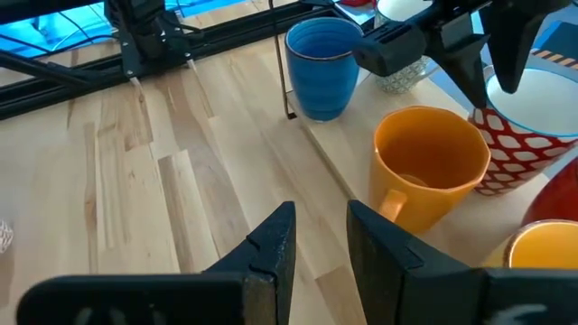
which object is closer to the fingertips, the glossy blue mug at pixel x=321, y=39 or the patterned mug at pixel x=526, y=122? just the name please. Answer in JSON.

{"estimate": "patterned mug"}

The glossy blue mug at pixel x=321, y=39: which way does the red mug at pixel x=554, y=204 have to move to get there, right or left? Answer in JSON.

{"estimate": "left"}

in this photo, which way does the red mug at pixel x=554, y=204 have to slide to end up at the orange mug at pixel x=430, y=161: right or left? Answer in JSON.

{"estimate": "left"}

